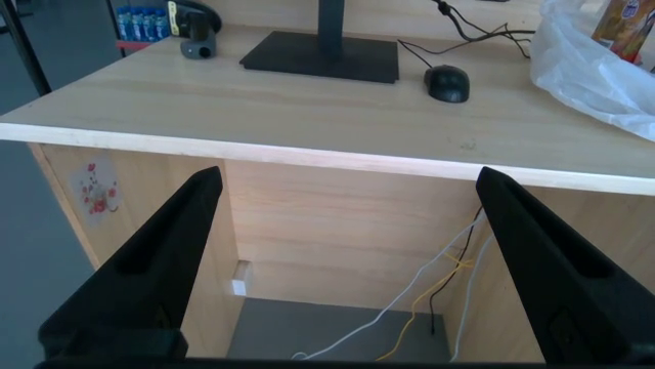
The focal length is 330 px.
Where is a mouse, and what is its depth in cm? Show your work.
Location: (446, 78)
Edges: (425, 84), (469, 84)
Size in pixels = 469 − 425 = 44 px
Actual size ≈ 5.3 cm
Depth = focal length × actual size / size in pixels = 330 × 5.3 / 44 = 39.8 cm
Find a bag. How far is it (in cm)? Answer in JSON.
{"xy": [599, 85], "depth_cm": 36.9}
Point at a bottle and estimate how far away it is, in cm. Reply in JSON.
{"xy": [137, 15], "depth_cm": 150.7}
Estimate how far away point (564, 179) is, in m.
0.286
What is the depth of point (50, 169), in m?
0.352
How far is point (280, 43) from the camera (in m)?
0.535
